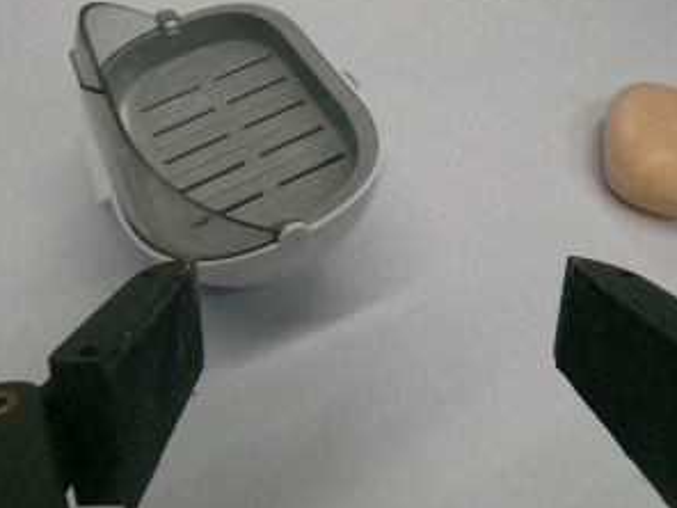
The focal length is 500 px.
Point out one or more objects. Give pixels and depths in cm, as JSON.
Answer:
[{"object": "grey slotted soap dish", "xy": [225, 145], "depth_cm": 18.3}, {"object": "soap bar", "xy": [668, 149], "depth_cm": 23.1}]

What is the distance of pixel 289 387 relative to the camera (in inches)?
6.42

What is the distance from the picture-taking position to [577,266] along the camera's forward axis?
92 millimetres

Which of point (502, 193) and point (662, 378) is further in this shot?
point (502, 193)

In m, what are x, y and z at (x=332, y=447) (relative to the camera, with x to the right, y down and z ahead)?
(-0.002, 0.060, 0.153)

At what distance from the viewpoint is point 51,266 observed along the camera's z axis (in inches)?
7.03

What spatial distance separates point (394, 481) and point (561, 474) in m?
0.055

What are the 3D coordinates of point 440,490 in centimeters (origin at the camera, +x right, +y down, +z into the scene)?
(3.1, 7.2, 15.0)

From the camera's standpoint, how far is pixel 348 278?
0.193 metres

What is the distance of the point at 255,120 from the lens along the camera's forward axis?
0.615 ft

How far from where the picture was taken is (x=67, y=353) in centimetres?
6.6

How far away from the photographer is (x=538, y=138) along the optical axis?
26.3 centimetres

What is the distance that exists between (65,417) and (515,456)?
0.139 metres

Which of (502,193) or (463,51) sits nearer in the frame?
(502,193)

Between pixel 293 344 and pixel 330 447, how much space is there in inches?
1.46

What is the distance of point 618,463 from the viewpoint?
16.2 centimetres

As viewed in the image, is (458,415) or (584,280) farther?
(458,415)

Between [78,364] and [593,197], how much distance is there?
9.42 inches
